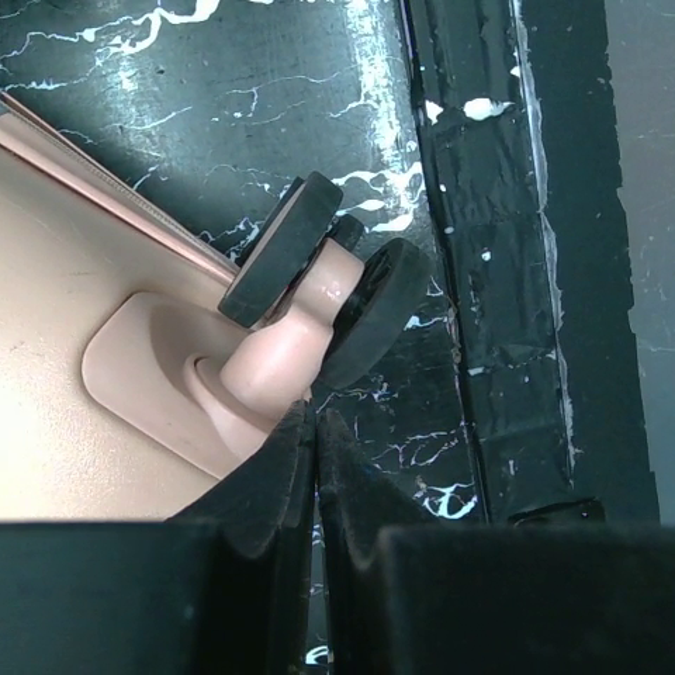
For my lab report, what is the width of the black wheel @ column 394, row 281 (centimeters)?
1.8 centimetres
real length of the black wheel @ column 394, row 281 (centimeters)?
4.8 centimetres
